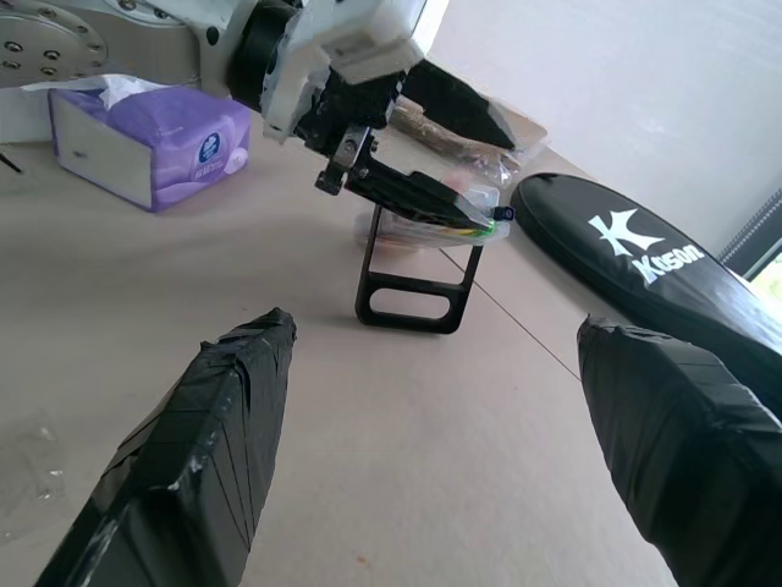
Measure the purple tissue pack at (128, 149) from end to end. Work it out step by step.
Actual size ≈ 14.8 cm
Edges: (55, 151), (248, 147)
Size in the image = sqrt((248 - 55)^2 + (151 - 147)^2) = 193 px
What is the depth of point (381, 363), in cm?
31.9
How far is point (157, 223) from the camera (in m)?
0.35
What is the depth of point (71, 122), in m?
0.34
